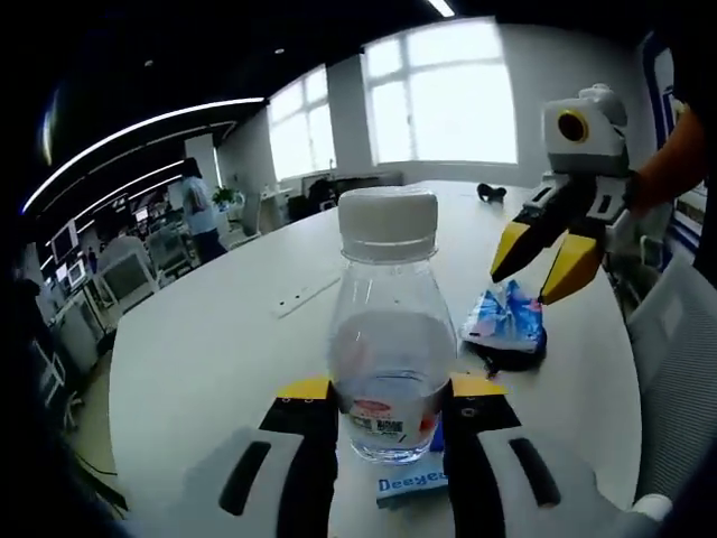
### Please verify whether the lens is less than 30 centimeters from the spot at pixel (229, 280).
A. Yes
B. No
B

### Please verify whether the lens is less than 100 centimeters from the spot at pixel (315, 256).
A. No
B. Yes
B

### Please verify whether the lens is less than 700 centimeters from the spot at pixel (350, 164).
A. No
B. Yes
B

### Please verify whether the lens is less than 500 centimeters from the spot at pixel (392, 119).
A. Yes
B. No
A

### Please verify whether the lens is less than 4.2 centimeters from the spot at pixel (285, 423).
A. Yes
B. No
B

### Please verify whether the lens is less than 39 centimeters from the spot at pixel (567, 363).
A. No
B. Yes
B

